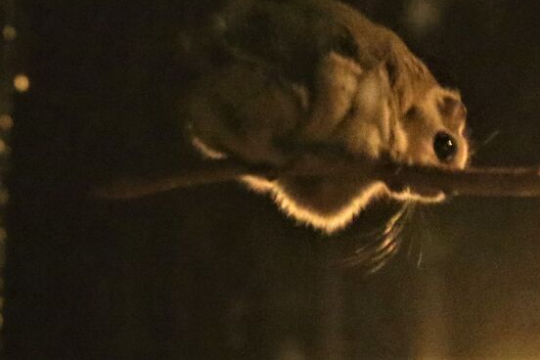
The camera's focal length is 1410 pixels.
The small furry animal has a depth from the camera of 58 centimeters.
Of point <237, 278> and point <289, 52>, the camera is farther from point <237, 278>.
The z-distance from the camera to point <314, 64> is 58 centimeters.
The vector from the small furry animal located at <316, 98> to point <237, 278> has a length of 28 centimeters.
